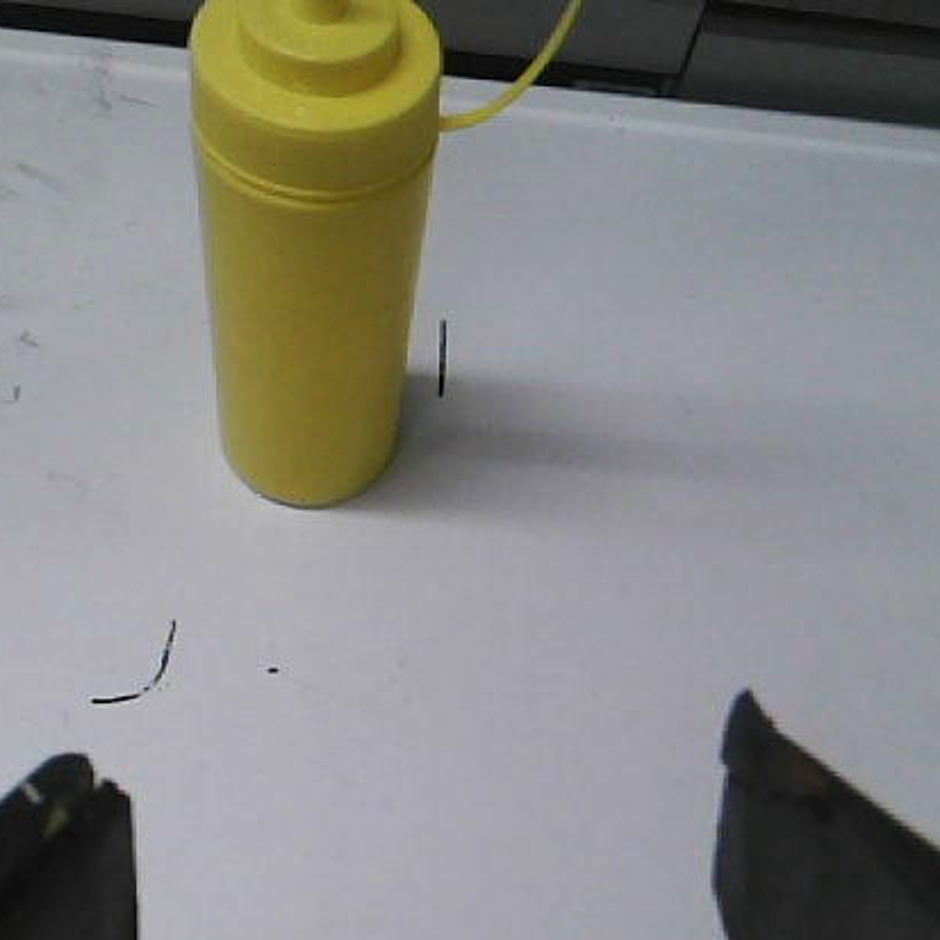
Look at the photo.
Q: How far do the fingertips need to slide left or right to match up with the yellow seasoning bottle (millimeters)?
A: Looks like 23 mm left.
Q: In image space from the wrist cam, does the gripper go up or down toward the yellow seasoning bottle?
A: In the picture, up.
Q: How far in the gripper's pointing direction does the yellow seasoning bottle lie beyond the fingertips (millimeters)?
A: It's 175 mm.
